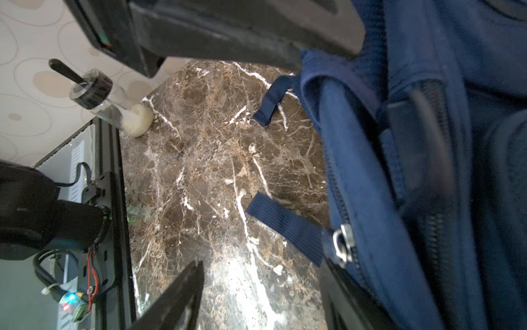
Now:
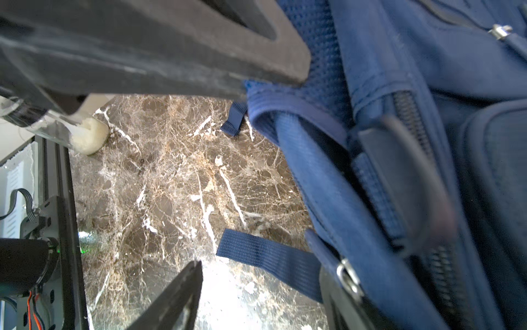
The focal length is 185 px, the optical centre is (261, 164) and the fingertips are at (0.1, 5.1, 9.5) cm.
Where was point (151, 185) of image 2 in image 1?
[189, 167]
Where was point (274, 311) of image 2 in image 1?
[301, 295]
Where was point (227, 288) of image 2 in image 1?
[256, 267]
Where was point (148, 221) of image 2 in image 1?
[186, 200]
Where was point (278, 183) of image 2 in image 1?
[311, 173]
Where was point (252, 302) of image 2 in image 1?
[280, 283]
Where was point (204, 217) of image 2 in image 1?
[237, 200]
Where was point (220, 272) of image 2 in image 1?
[250, 252]
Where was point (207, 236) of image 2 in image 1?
[239, 217]
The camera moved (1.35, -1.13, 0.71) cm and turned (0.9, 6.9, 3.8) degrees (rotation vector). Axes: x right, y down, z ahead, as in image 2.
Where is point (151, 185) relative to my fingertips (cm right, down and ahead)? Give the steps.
In image 1: (189, 167)
Lens distortion: small
Without the rotation = (189, 167) rotated by (-0.9, -6.9, -3.8) degrees = (162, 176)
Shift in x = 162 - 151 = 11 px
Pixels from centre = 162 - 261 = -99 px
Depth = (focal length × move right - pixels from centre × move ahead) / shift = (185 × 1.35 - (-99) × 0.71) / 11 = (249.75 - (-70.29)) / 11 = 320.04 / 11 = 29.1 cm
Right of the camera ≈ -17.4 cm
Down from the camera ≈ 3.0 cm
Offset = (right, down, depth) - fingertips = (-17.4, 3.0, 29.1) - (0.1, 5.1, 9.5) = (-17.5, -2.1, 19.6) cm
Between the fingers? no
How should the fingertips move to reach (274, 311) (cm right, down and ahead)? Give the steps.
In image 1: (301, 295)
Lens distortion: small
Without the rotation = (301, 295) rotated by (-0.9, -6.9, -3.8) degrees = (287, 294)
Shift in y = 294 - 311 = -17 px
Pixels from centre = 294 - 164 = 130 px
Depth = (focal length × move down - pixels from centre × move ahead) / shift = (185 × (-1.13) - 130 × 0.71) / (-17) = (-209.05 - 92.3) / (-17) = -301.35 / (-17) = 17.7 cm
Right of the camera ≈ 1.2 cm
Down from the camera ≈ 13.1 cm
Offset = (right, down, depth) - fingertips = (1.2, 13.1, 17.7) - (0.1, 5.1, 9.5) = (1.1, 8.0, 8.2) cm
Between the fingers? no
